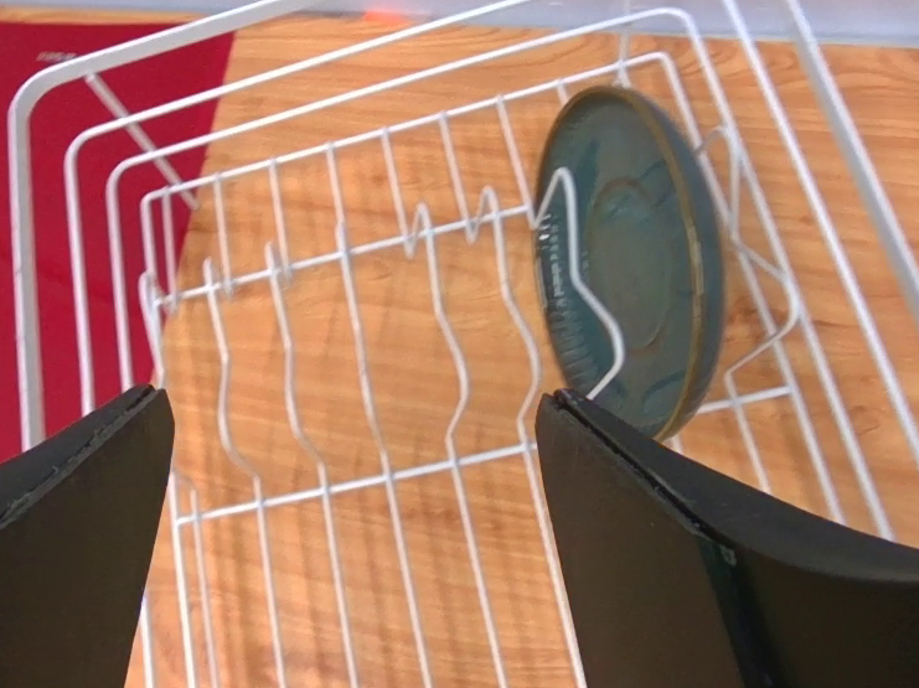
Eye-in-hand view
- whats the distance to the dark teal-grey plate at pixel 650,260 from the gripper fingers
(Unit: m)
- 0.170m.
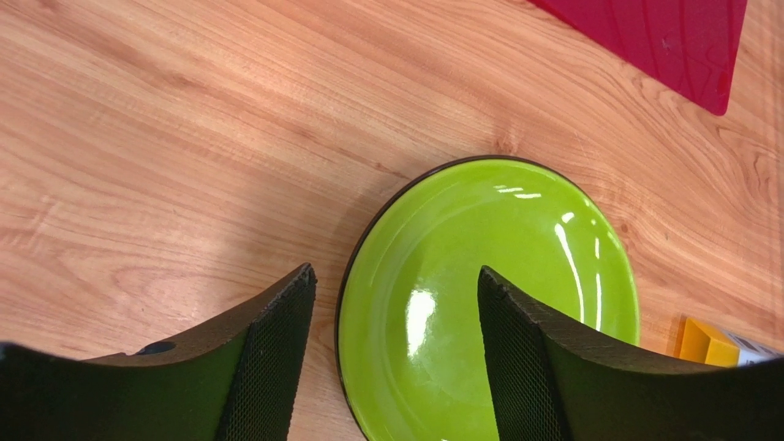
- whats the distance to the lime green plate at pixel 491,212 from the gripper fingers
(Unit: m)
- 0.066m.
